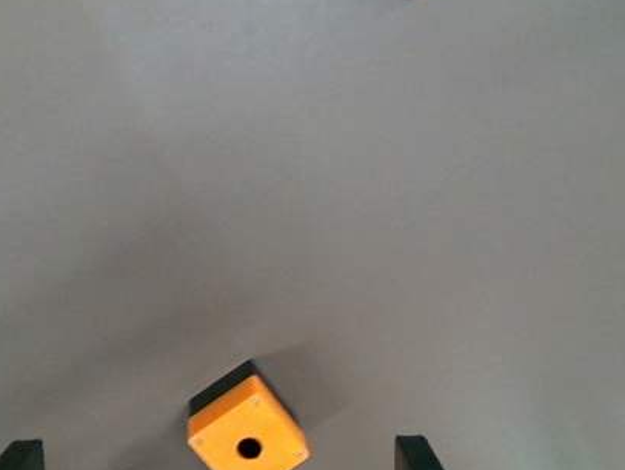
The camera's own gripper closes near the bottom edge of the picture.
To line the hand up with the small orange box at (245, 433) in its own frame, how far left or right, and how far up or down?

To center the small orange box at (245, 433) on the tool axis, the gripper moves 3 mm right and 142 mm down.

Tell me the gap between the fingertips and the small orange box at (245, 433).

The small orange box at (245, 433) is 341 mm away.

